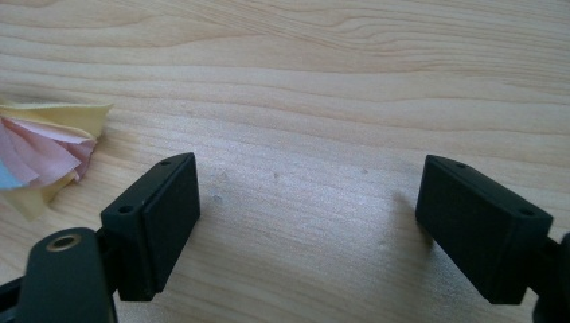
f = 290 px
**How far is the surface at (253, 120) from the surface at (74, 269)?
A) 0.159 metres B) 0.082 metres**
B)

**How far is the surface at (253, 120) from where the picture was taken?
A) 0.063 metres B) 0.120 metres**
B)

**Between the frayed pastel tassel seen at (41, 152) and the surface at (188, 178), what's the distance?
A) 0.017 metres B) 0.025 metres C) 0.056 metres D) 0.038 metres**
C)

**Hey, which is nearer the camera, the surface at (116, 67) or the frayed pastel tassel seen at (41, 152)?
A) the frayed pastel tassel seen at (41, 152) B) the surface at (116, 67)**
A)

